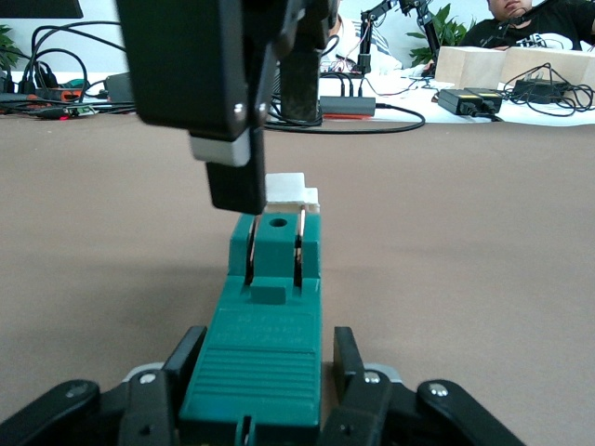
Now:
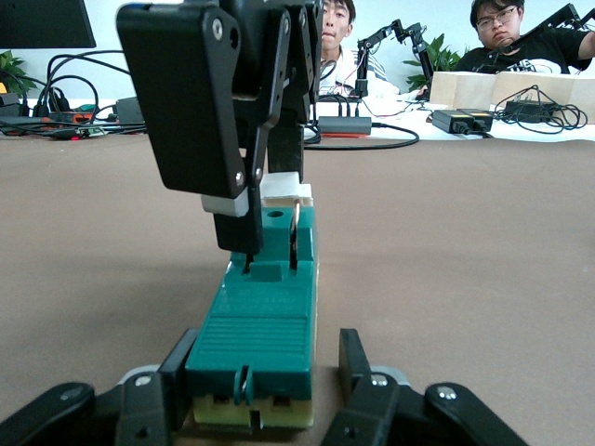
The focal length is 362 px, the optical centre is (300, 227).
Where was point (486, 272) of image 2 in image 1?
[503, 282]
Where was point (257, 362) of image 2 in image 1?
[260, 411]
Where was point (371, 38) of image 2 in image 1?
[375, 9]
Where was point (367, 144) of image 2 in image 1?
[371, 127]
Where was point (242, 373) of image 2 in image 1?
[244, 426]
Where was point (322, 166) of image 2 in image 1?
[324, 153]
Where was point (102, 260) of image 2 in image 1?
[91, 264]
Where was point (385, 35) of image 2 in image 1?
[390, 7]
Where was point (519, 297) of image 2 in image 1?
[539, 312]
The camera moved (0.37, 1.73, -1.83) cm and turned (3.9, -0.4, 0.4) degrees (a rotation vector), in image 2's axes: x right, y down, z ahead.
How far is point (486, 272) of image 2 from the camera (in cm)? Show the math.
In image 1: (503, 282)
Lens distortion: small
With the camera's turn undone = (503, 282) rotated by (-3.9, 0.4, -0.4) degrees = (509, 306)
Parallax in y = 306 - 272 = 34 px
Pixels from centre = 306 - 227 = 79 px
Depth = (focal length · move down - pixels from centre · move ahead) / parallax = (362 · 1.73 - 79 · (-1.83)) / 34 = (626.26 - (-144.57)) / 34 = 770.83 / 34 = 22.7 cm
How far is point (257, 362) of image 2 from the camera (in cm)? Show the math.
In image 1: (260, 411)
Lens distortion: small
With the camera's turn undone = (260, 411) rotated by (-3.9, 0.4, -0.4) degrees = (262, 443)
Parallax in y = 443 - 362 = 81 px
Pixels from centre = 443 - 227 = 216 px
Depth = (focal length · move down - pixels from centre · move ahead) / parallax = (362 · 1.73 - 216 · (-1.83)) / 81 = (626.26 - (-395.28)) / 81 = 1021.54 / 81 = 12.6 cm
